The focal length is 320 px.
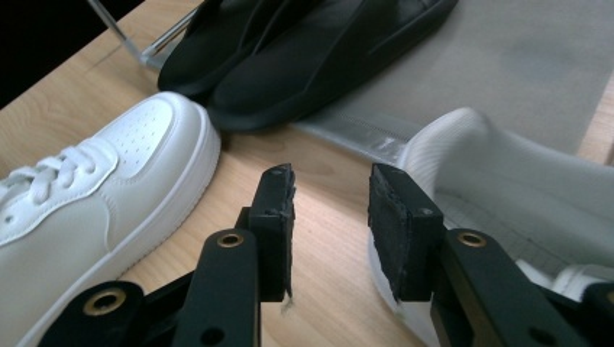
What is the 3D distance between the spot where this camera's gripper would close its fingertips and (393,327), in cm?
10.7

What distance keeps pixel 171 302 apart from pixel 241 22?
1.041ft

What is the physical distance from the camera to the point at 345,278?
0.638 ft

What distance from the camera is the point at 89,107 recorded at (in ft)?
1.239

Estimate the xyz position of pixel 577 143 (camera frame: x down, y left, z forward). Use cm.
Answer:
(-1.9, -17.3, 19.9)

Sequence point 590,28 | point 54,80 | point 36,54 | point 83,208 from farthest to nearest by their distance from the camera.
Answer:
point 36,54, point 54,80, point 590,28, point 83,208

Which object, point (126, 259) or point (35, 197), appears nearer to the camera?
point (35, 197)

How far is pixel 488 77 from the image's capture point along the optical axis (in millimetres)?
245

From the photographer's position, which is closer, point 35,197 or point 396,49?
point 35,197

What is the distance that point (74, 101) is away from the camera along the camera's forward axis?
0.394 meters

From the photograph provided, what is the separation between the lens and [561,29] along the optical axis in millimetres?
253

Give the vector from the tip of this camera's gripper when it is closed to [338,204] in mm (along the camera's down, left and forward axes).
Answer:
(16, -14, 111)

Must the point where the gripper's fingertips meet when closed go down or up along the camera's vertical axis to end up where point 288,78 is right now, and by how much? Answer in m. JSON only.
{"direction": "up", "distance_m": 0.081}

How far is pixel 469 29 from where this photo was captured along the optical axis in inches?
10.98

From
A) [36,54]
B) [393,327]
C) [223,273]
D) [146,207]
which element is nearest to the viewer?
[223,273]

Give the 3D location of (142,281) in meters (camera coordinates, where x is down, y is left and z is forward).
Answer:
(0.080, 0.120, 0.230)

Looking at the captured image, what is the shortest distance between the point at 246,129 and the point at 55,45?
2.198 ft

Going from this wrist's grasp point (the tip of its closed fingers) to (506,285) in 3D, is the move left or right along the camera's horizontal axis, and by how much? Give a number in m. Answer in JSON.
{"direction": "right", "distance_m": 0.027}

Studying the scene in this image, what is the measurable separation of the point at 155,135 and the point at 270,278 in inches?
7.38

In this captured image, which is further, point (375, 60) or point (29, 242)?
point (375, 60)

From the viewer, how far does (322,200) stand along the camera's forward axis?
8.98 inches

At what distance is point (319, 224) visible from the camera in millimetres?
219

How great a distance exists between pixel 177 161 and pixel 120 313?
190 mm

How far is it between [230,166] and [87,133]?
0.664 ft

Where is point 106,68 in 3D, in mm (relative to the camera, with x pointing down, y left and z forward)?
(-140, 268, 419)

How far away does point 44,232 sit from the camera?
18.1 cm

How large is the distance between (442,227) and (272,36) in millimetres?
261
